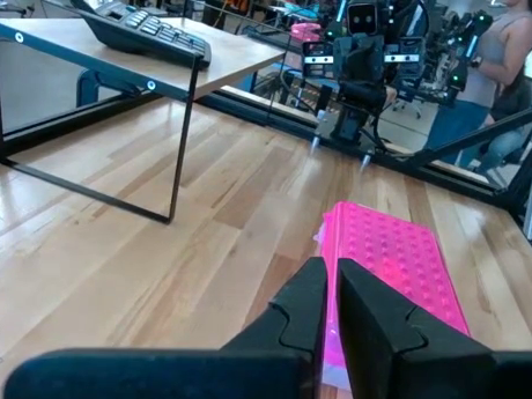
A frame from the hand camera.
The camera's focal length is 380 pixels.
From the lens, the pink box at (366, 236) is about 38 cm away.
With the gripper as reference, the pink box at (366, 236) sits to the right.
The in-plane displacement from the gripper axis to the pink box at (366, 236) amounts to 5 cm right and 10 cm down.
